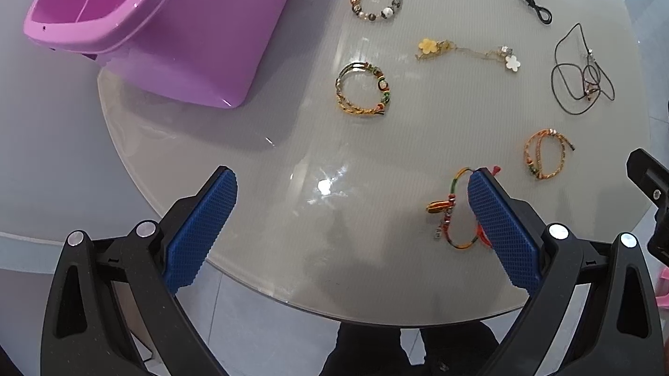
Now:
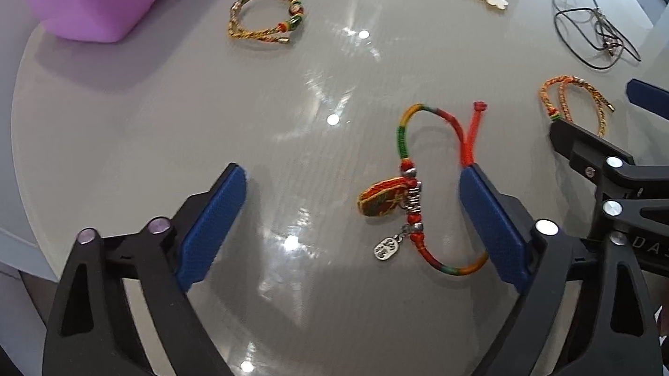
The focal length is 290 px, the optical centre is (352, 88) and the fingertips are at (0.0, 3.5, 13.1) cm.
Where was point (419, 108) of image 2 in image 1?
[466, 169]
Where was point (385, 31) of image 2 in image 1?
[440, 98]
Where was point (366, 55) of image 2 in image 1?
[429, 120]
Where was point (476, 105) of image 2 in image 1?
[495, 168]
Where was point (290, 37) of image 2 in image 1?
[384, 111]
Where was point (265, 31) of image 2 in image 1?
[370, 111]
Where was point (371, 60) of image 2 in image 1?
[433, 123]
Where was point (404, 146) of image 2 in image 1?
[454, 188]
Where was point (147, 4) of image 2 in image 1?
[253, 71]
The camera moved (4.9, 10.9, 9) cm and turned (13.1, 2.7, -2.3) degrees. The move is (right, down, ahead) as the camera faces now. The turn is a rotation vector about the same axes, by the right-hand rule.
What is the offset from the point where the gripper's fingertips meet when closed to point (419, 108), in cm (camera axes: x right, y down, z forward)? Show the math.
In image 1: (466, 169)
Lens distortion: too large to triangulate
Depth by eye: about 13.1 cm
Right of the camera = (x - centre x) * depth / focal length = (419 - 352) * 13.1 / 290 = 3.0 cm
Down from the camera = (y - centre y) * depth / focal length = (108 - 88) * 13.1 / 290 = 0.9 cm
Offset = (right, down, depth) - fingertips = (3.0, 0.9, 13.1) - (0.0, 3.5, 13.1) = (3.0, -2.6, 0.0) cm
Would the fingertips close on that exact spot? no
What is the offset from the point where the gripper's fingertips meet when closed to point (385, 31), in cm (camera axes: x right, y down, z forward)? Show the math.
In image 1: (440, 98)
Lens distortion: small
Corrected for the turn = (440, 98) rotated by (-13.1, -2.7, 2.3) degrees = (426, 169)
Parallax in y = 169 - 31 = 138 px
Pixels from centre = 169 - 88 = 81 px
Depth = (focal length * move down - pixels from centre * move ahead) / parallax = (290 * 10.9 - 81 * 9) / 138 = (3161 - 729) / 138 = 2432 / 138 = 17.6 cm
Right of the camera = (x - centre x) * depth / focal length = (385 - 352) * 17.6 / 290 = 2.0 cm
Down from the camera = (y - centre y) * depth / focal length = (31 - 88) * 17.6 / 290 = -3.5 cm
Offset = (right, down, depth) - fingertips = (2.0, -3.5, 17.6) - (0.0, 3.5, 13.1) = (2.0, -7.0, 4.5) cm
Would the fingertips close on that exact spot? no
